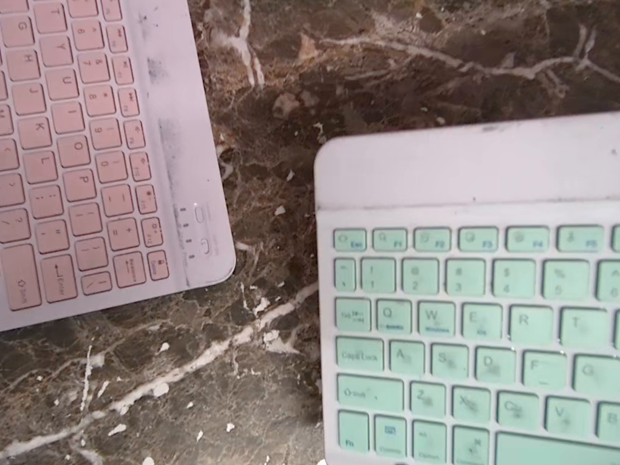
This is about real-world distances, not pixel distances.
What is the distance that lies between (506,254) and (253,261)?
0.417ft

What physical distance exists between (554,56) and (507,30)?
0.04m

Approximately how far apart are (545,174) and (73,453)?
242 mm

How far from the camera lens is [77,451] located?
7.65 inches

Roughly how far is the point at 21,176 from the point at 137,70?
3.19 inches

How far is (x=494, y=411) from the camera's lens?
16.6 cm

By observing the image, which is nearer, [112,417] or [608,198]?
[608,198]

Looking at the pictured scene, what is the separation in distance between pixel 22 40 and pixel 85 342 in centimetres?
15.3

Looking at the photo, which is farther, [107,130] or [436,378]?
[107,130]

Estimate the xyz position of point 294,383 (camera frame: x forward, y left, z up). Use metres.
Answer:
(0.226, 0.010, -0.080)

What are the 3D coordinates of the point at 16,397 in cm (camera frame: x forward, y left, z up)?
(19.0, 14.8, -7.8)

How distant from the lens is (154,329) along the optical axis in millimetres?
212

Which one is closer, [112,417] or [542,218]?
[542,218]

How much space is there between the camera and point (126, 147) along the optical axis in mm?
218

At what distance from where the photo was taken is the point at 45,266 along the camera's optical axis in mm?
199

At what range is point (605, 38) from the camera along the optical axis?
0.31m

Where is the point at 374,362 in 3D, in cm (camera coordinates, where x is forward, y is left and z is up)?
(17.9, -2.7, -5.4)

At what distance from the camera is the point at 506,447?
0.543 feet

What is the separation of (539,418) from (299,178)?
0.16 metres

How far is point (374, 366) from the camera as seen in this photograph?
0.18 metres

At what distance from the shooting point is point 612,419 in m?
0.15
